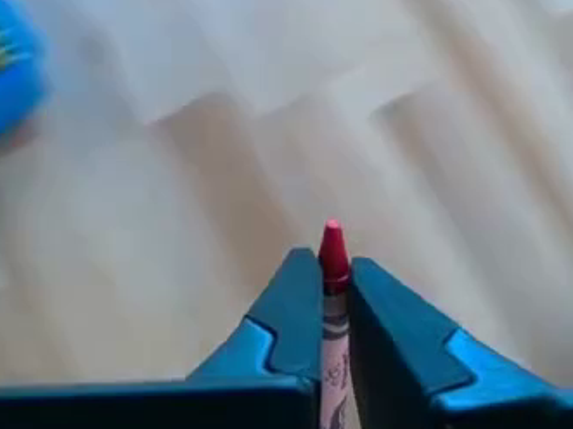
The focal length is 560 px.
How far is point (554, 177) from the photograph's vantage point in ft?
0.838

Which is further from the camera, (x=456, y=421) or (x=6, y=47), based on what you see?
(x=6, y=47)

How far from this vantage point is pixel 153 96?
0.826ft

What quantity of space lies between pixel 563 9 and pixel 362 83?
0.105 m

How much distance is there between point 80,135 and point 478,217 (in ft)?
0.597

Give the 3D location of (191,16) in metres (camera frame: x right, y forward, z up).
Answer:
(-0.044, 0.255, 0.092)

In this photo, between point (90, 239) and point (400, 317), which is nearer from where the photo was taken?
point (400, 317)

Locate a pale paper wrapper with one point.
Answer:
[333,324]

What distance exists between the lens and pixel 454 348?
7.0 cm

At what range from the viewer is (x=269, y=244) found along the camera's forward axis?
249 mm

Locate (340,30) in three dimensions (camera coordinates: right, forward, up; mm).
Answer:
(25, 257, 86)

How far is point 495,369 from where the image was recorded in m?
0.065

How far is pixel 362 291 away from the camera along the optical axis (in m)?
0.088

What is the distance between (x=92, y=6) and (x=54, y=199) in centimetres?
9.1

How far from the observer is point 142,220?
9.74 inches

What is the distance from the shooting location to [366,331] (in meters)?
0.084

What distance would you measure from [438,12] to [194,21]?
115 millimetres

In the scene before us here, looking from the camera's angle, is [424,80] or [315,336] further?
[424,80]
